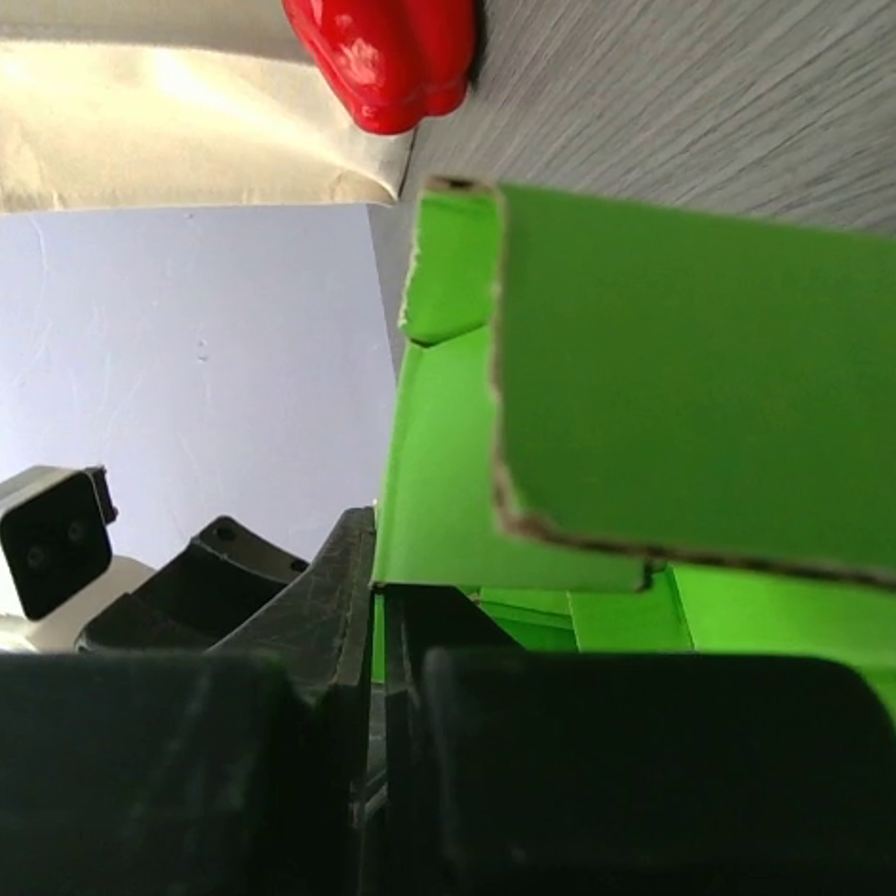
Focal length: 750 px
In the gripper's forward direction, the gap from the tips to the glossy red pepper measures 185 millimeters.
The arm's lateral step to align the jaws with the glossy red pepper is 2 millimeters to the right.
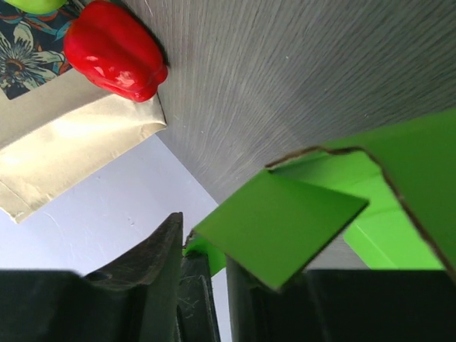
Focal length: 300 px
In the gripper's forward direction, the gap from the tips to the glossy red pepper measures 178 millimeters.
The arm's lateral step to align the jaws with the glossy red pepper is 85 millimeters to the left.
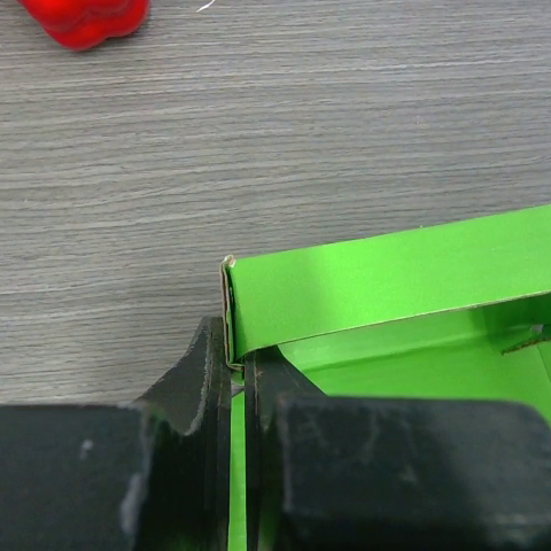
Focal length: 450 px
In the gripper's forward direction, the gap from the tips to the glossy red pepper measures 116 millimeters.
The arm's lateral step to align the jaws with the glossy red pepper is 65 millimeters to the left.
